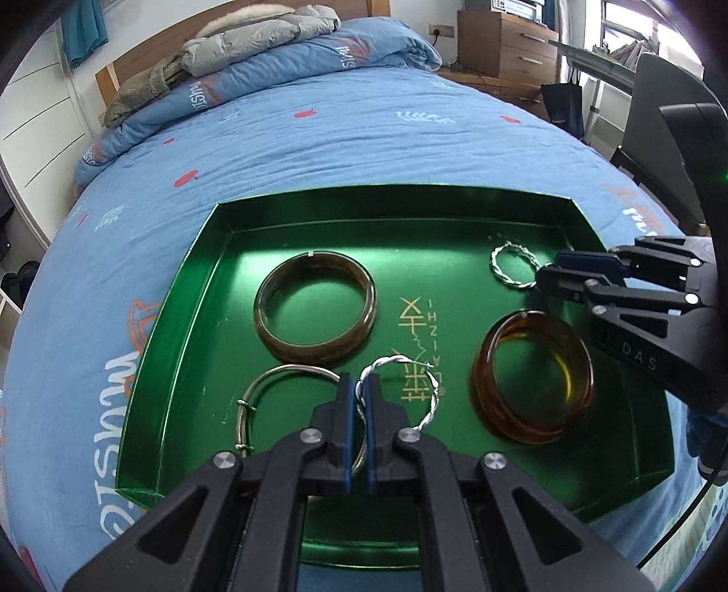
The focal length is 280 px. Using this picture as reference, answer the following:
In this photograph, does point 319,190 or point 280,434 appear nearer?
point 280,434

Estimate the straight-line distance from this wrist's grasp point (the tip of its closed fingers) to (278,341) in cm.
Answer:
5.0

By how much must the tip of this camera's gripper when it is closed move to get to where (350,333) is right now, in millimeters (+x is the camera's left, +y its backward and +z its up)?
(5, -17, 21)

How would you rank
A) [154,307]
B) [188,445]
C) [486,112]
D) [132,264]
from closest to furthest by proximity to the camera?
[188,445]
[154,307]
[132,264]
[486,112]

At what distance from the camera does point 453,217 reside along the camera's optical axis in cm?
20.2

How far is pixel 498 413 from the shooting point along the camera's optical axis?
0.114 m

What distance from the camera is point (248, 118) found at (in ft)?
1.553

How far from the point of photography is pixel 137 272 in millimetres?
216

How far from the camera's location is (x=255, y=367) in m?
0.150

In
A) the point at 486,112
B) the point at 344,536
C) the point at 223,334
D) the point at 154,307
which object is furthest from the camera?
the point at 486,112

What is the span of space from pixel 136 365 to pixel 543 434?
0.261 metres

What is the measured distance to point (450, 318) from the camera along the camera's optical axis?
158 mm

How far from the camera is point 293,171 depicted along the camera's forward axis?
0.929 ft

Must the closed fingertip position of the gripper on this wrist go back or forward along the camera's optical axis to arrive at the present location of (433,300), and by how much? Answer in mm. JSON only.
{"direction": "forward", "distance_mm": 36}

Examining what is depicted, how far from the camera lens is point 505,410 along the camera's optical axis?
0.112 meters

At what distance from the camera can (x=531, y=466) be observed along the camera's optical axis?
0.105 meters

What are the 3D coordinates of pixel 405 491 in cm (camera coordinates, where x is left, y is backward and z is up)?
(-1.2, -6.4, -5.1)

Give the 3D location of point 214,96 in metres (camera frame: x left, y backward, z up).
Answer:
(0.499, -0.657, 0.720)

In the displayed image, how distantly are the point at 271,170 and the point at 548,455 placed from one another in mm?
363

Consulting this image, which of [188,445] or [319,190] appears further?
[319,190]

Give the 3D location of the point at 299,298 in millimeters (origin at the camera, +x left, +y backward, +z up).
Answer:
(39, -175, 5)

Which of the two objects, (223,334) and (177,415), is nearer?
(177,415)

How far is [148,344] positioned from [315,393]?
10.2 centimetres

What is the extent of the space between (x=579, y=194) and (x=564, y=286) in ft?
0.698

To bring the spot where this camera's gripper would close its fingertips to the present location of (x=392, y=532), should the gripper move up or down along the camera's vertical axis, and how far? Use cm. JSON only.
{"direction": "down", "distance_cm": 6.8}

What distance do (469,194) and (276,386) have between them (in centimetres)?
18.4

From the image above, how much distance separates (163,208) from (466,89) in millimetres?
775
